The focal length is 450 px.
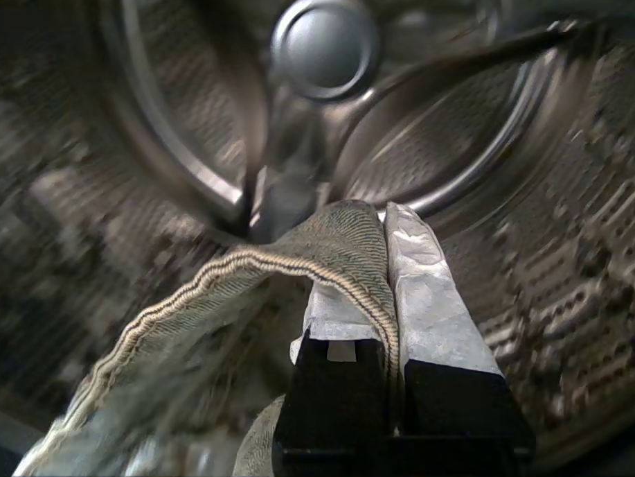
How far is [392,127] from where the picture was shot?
60.4 centimetres

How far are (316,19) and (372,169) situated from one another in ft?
0.68

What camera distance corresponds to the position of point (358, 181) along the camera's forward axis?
2.112ft

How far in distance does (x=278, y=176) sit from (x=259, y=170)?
0.03m

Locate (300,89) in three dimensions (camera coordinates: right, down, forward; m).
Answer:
(-0.022, -0.192, 0.582)

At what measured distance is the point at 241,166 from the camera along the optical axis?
2.104 feet

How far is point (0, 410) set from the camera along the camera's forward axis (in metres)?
0.27

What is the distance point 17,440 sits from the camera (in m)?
0.27

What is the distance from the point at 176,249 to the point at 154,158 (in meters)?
0.12

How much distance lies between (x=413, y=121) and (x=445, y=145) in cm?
5.4

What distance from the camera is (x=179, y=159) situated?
59.8 cm

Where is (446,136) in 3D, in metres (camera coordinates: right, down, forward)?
(0.170, -0.134, 0.577)

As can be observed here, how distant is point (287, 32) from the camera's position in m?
0.54

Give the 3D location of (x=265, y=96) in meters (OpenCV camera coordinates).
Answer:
(-0.067, -0.184, 0.583)

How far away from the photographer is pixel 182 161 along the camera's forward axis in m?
0.60

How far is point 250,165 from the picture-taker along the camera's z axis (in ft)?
2.11

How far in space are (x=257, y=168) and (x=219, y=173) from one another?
0.05m
